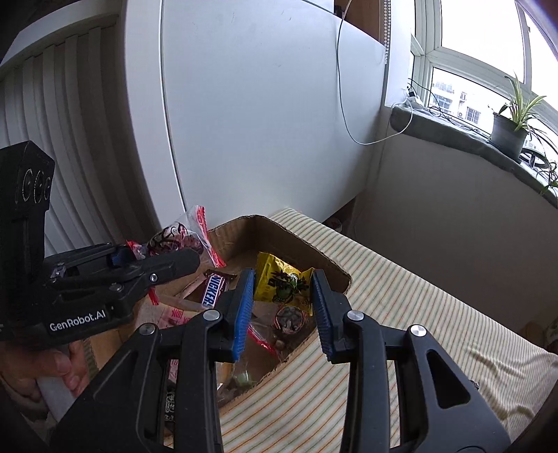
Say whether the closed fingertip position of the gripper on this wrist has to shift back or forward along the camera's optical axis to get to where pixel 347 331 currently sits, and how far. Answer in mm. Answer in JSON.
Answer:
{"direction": "back", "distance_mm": 58}

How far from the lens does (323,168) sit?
46.4 centimetres

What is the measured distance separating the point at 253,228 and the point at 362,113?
431 millimetres

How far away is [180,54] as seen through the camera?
153 millimetres

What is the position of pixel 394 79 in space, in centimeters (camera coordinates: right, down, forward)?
(38.3, -47.2, 52.8)

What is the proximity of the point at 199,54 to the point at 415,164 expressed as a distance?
2.071ft

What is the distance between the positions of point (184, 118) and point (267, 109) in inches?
4.96

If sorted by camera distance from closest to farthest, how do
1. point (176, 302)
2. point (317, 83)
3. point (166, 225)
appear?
point (176, 302), point (166, 225), point (317, 83)

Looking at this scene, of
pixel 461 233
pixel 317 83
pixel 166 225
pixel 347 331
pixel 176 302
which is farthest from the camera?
pixel 461 233

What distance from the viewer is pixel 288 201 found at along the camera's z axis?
0.423 meters

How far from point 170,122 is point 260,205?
21.0 centimetres

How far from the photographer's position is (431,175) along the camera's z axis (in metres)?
0.523

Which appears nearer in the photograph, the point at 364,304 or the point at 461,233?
the point at 364,304

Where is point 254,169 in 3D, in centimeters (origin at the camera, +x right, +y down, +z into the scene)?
(-3.8, -7.7, 31.7)

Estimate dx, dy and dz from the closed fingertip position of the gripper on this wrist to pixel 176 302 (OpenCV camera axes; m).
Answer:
(-0.104, 0.045, 0.055)

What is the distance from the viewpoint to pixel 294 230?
35.4cm

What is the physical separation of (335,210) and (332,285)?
428 mm

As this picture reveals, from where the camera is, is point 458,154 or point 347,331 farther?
point 458,154

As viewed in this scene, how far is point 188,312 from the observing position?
6.83 inches

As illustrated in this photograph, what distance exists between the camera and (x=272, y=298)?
0.367ft

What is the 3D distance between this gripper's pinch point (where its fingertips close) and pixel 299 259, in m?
0.133

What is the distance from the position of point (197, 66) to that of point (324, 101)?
10.15 inches

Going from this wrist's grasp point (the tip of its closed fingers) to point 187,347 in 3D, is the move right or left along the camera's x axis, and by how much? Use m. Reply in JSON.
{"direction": "left", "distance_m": 0.032}

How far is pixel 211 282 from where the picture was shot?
0.240 meters

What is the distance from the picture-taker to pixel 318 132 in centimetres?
39.2

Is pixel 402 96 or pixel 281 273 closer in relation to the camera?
pixel 281 273

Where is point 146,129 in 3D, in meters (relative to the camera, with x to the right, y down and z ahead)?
(-0.131, -0.089, 0.168)
